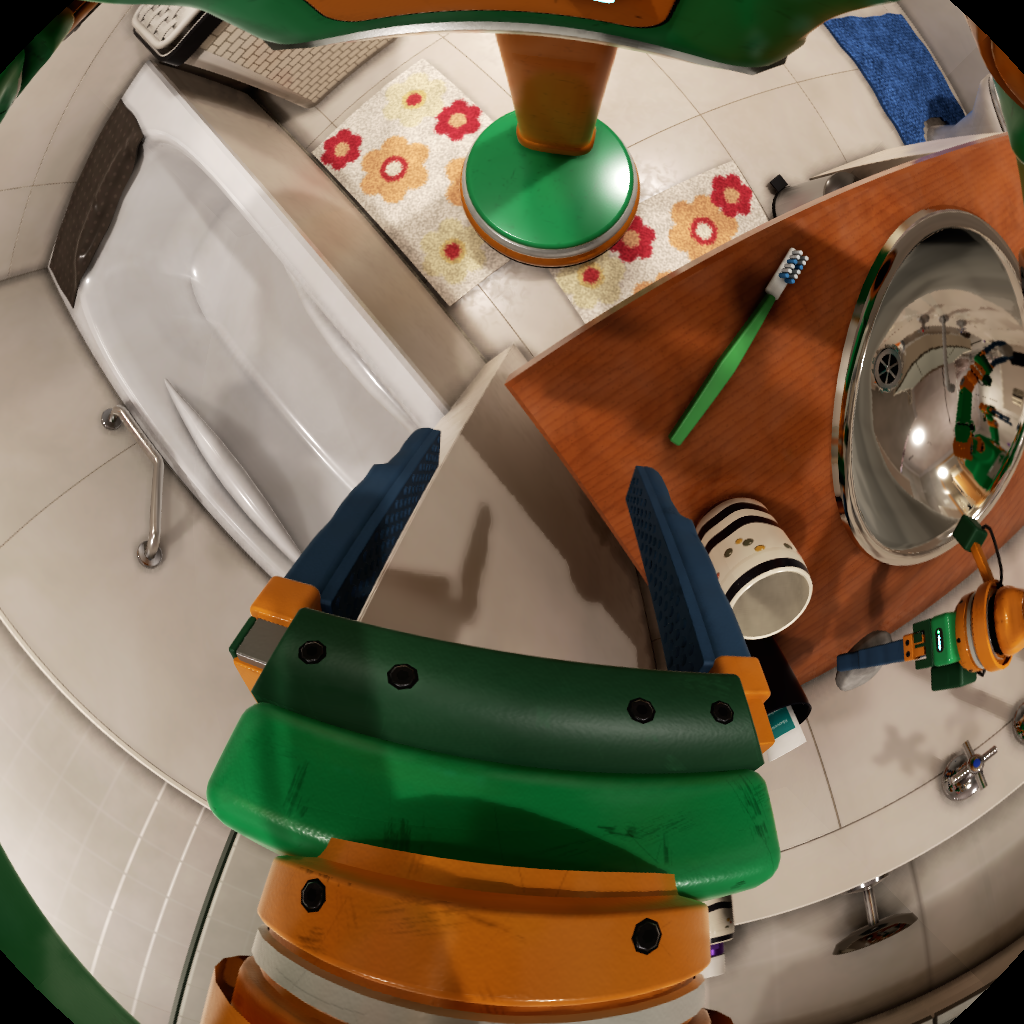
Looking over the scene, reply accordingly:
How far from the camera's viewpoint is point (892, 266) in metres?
0.173

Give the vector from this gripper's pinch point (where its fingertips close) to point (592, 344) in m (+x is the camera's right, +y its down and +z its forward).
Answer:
(0.045, -0.094, 0.090)

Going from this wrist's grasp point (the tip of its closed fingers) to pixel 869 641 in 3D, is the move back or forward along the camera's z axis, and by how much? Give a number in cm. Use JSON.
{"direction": "forward", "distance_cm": 10.7}

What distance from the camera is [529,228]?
69.4cm

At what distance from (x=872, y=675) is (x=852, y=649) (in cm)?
4.1

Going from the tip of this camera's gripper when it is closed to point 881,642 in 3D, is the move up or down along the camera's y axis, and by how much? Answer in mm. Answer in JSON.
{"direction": "down", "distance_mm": 146}

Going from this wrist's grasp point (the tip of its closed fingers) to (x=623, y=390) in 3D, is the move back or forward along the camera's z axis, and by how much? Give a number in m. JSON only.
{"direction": "forward", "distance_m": 0.105}

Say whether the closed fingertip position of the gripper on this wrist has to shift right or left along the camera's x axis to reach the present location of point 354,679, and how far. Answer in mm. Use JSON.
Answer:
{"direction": "left", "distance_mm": 33}

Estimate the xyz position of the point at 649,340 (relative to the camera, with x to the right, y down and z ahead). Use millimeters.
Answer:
(94, -117, 250)

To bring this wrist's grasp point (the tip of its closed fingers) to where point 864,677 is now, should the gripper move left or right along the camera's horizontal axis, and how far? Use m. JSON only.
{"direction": "right", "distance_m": 0.347}

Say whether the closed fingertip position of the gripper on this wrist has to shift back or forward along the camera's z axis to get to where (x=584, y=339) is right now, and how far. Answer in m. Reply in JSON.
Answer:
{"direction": "forward", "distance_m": 0.089}

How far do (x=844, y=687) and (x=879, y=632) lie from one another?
0.070 meters

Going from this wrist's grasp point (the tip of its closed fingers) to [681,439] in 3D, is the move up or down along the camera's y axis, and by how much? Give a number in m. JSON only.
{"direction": "up", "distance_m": 0.033}

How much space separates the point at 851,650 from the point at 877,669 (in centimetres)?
3.9

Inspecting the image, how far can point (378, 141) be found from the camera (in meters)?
0.716

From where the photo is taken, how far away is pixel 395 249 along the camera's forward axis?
0.892m

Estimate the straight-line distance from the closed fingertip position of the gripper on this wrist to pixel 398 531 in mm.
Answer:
69

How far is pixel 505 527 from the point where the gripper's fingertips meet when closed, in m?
0.258

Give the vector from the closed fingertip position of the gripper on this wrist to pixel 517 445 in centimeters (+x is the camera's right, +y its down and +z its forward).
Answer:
(-0.2, -7.8, 42.6)

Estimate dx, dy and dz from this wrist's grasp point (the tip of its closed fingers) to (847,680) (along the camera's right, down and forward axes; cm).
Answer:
(33.2, 19.1, 12.1)
